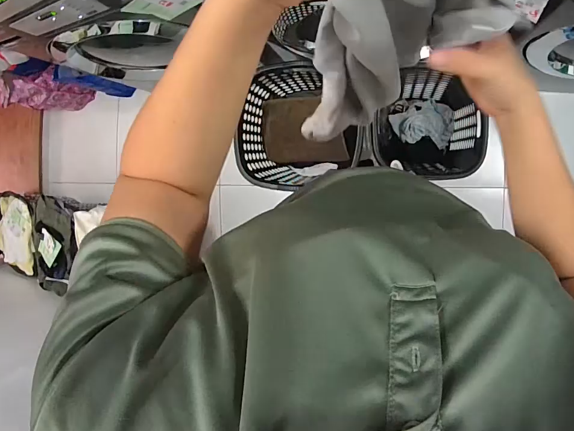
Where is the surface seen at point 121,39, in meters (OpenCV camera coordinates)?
(-0.635, -0.607, 1.149)

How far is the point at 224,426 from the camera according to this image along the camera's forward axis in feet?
0.486

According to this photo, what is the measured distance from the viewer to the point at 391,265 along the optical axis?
22.4 centimetres

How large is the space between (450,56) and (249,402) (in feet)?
0.830

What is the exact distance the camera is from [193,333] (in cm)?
18.5

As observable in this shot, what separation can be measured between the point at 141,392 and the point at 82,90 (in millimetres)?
1895

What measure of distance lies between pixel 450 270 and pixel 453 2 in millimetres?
223

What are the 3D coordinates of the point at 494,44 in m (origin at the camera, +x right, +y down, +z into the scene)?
(0.157, -0.133, 0.233)

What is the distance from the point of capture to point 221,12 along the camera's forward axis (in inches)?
7.77

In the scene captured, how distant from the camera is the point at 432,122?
4.078ft

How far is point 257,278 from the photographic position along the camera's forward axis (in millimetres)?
207

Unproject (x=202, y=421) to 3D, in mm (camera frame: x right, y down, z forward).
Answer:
(-43, 95, 150)

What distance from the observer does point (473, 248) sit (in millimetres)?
222

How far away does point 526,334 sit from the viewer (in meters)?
0.171

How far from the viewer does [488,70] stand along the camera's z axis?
234mm
